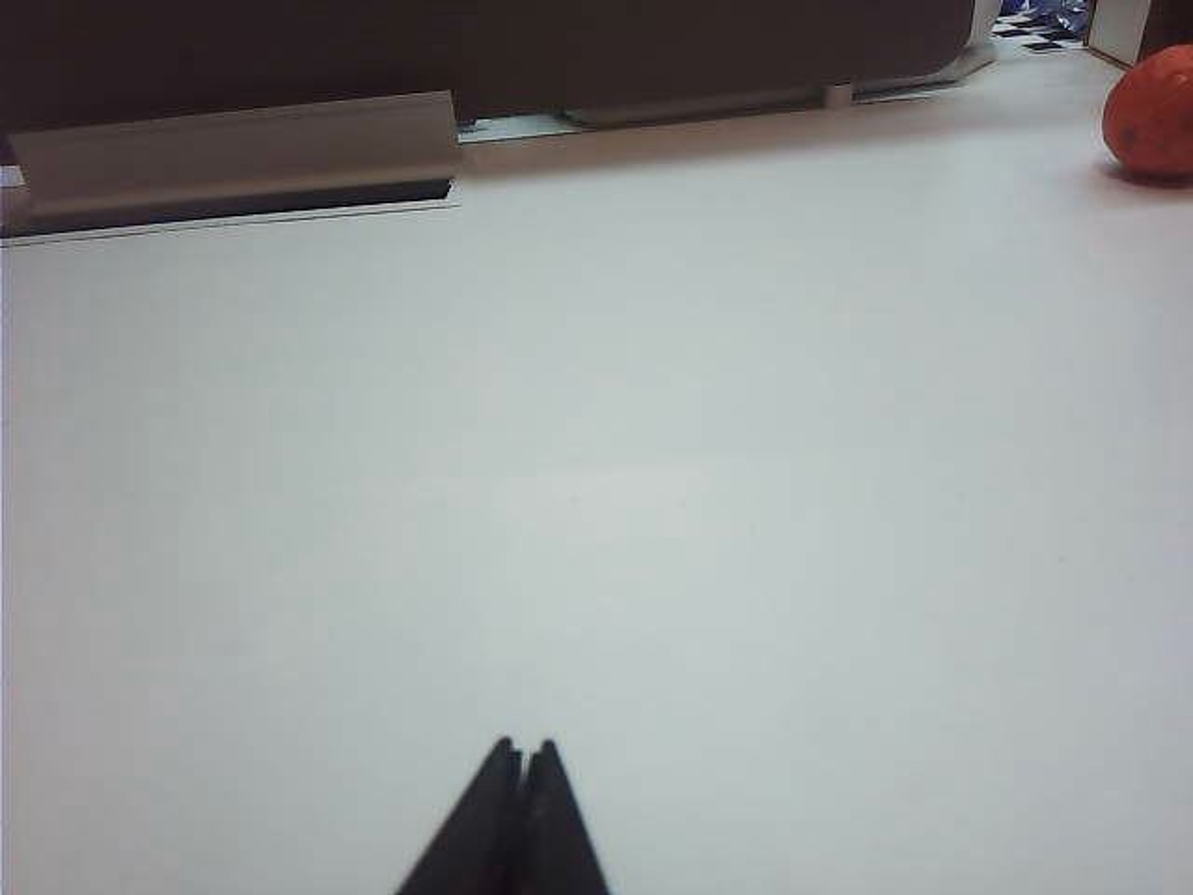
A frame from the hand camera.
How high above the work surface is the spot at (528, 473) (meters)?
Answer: 0.000 m
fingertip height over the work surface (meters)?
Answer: 0.123 m
